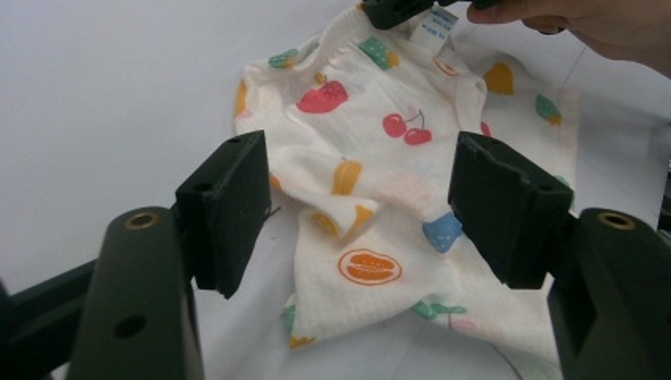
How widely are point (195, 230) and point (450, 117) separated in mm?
191

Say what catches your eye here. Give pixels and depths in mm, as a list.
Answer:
- white label (434, 26): 225 mm

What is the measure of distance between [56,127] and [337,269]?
0.508 feet

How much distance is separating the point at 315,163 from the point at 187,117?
2.99 inches

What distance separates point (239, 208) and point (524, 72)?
0.294 m

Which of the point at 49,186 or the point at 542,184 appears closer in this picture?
the point at 542,184

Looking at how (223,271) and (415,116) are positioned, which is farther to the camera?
(415,116)

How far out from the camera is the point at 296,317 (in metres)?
0.151

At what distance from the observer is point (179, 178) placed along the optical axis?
0.171 meters

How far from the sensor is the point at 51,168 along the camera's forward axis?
0.517ft

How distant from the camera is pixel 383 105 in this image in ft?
0.698

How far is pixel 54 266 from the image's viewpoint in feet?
0.457

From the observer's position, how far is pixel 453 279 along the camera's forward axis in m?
0.174

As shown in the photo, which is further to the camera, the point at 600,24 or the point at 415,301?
the point at 600,24

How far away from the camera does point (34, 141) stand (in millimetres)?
161

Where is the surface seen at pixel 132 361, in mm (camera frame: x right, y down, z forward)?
(-28, 24, 47)

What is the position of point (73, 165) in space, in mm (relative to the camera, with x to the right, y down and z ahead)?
(-123, -11, 161)

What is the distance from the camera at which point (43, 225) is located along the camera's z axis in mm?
145
